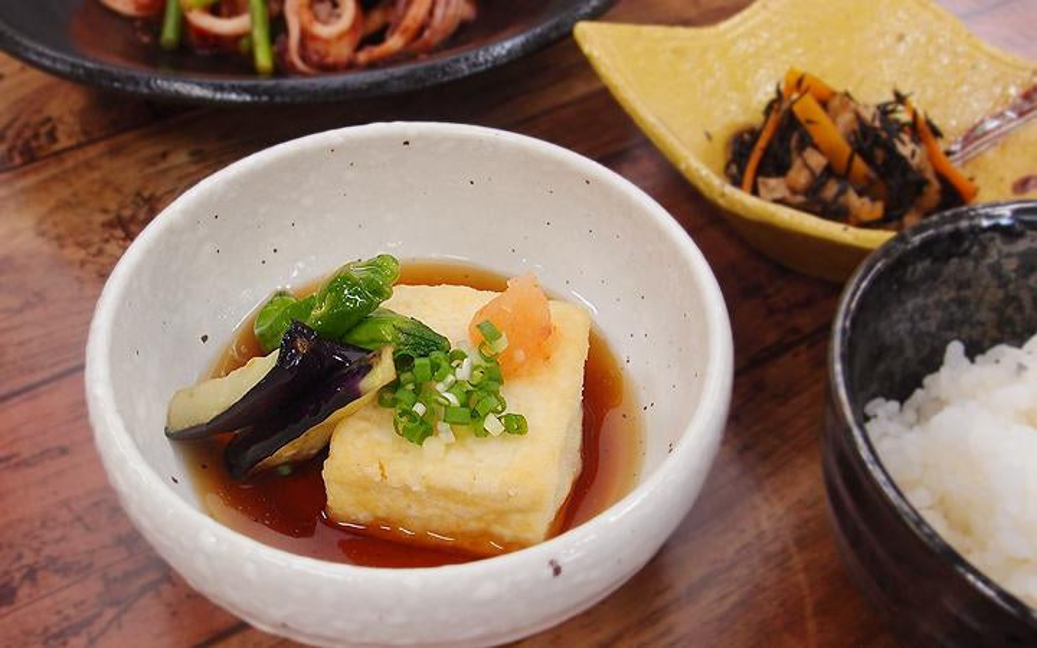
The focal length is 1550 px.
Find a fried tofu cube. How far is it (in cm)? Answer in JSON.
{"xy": [468, 464], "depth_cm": 32.8}
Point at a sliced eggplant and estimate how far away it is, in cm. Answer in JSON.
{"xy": [258, 386], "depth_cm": 32.9}
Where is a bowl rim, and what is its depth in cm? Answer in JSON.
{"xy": [552, 547], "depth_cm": 29.4}
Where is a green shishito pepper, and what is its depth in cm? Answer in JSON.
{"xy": [330, 303], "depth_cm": 34.5}
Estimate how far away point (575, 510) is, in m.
0.35
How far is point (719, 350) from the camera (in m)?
0.33
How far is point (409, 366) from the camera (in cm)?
34.4
